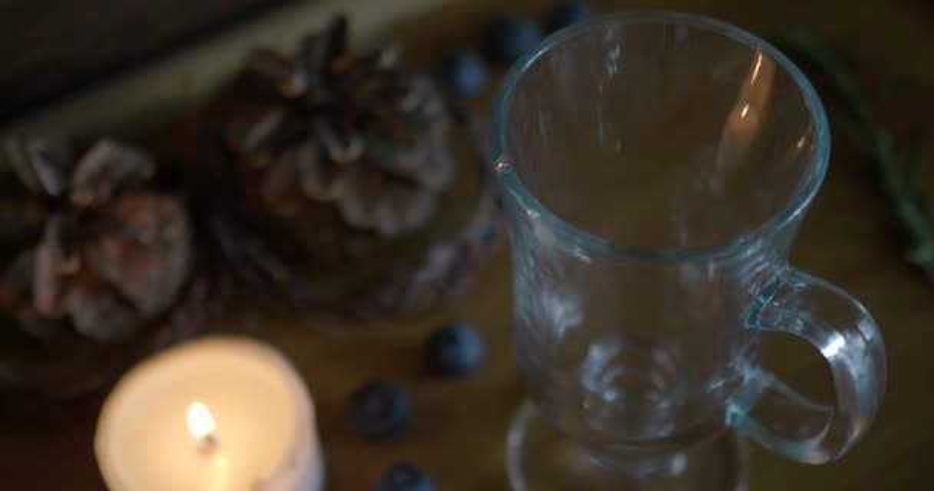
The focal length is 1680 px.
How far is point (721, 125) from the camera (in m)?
0.398
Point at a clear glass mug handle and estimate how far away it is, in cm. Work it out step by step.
Pixel: (842, 356)
Edges: (802, 461), (822, 280)
Size in pixels = sqrt((822 - 802)^2 + (461 - 280)^2) = 182 px
Actual size ≈ 4.0 cm
Distance from the camera = focal length * actual size / size in pixels = 1680 * 4.0 / 182 = 36.9 cm
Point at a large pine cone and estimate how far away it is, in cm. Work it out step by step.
Pixel: (341, 143)
Edges: (246, 75), (433, 210)
Size in pixels = sqrt((433 - 246)^2 + (210 - 75)^2) = 231 px
Actual size ≈ 6.3 cm
Distance from the camera = focal length * actual size / size in pixels = 1680 * 6.3 / 231 = 45.8 cm
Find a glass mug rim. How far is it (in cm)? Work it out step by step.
Pixel: (638, 250)
Edges: (490, 131), (828, 155)
Size in pixels = sqrt((828 - 490)^2 + (155 - 131)^2) = 339 px
Actual size ≈ 7.3 cm
Distance from the camera = focal length * actual size / size in pixels = 1680 * 7.3 / 339 = 36.2 cm
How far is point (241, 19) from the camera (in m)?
0.500
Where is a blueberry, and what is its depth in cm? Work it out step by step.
Pixel: (378, 410)
Edges: (347, 419), (410, 402)
Size in pixels = sqrt((410 - 347)^2 + (419 - 402)^2) = 65 px
Actual size ≈ 1.7 cm
Distance from the camera = focal length * actual size / size in pixels = 1680 * 1.7 / 65 = 43.9 cm
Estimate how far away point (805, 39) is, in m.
0.498
